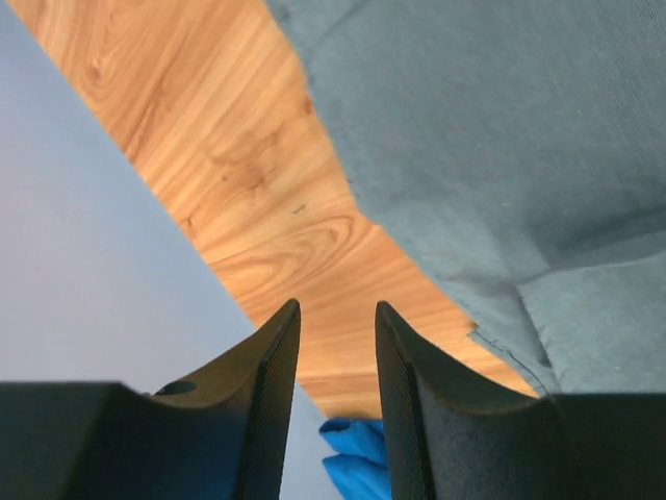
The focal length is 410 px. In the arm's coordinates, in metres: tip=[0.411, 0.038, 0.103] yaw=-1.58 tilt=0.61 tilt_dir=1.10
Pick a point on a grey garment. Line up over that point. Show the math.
Grey garment: at (495, 127)
Going straight down, the gripper lands at: (427, 212)
Offset right in the image ≈ 0.025 m
Offset up in the image ≈ 0.048 m
Image right, in the arm's axes = (cos(yaw), sin(yaw)) = (cos(-1.58), sin(-1.58)) = (-0.009, -1.000)
Image up, in the arm's axes = (-sin(yaw), cos(yaw)) = (1.000, -0.009)
Move = offset right × image right + offset up × image up = 0.025 × (-0.009, -1.000) + 0.048 × (1.000, -0.009) = (0.048, -0.025) m
Target = tip + move = (0.411, 0.038) + (0.048, -0.025) = (0.459, 0.013) m
Length of the move = √(0.048² + (-0.025)²) = 0.054 m
Lined up to begin with (within 0.02 m)? 0.054 ≥ 0.02, so no
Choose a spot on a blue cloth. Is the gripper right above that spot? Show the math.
Blue cloth: at (357, 471)
Going straight down, the gripper lands at: (427, 212)
Offset right in the image ≈ -0.017 m
Offset up in the image ≈ -0.231 m
Image right, in the arm's axes = (cos(yaw), sin(yaw)) = (cos(-1.58), sin(-1.58)) = (-0.009, -1.000)
Image up, in the arm's axes = (-sin(yaw), cos(yaw)) = (1.000, -0.009)
Move = offset right × image right + offset up × image up = -0.017 × (-0.009, -1.000) + (-0.231) × (1.000, -0.009) = (-0.231, 0.019) m
Target = tip + move = (0.411, 0.038) + (-0.231, 0.019) = (0.180, 0.057) m
Length of the move = √((-0.231)² + 0.019²) = 0.232 m
Lined up (within 0.02 m)? 0.232 ≥ 0.02, so no
